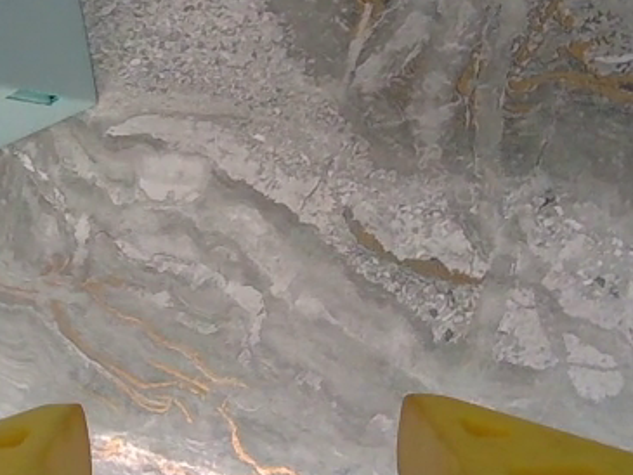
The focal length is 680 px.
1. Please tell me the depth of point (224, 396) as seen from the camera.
205 millimeters
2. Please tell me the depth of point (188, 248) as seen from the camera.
205 millimeters
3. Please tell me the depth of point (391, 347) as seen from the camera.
190 millimeters
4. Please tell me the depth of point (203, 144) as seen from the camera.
201 millimeters
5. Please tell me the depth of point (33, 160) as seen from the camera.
219 millimeters
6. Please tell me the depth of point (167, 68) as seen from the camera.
202 millimeters
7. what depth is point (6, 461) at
72 millimeters
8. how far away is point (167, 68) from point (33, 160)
58 millimeters
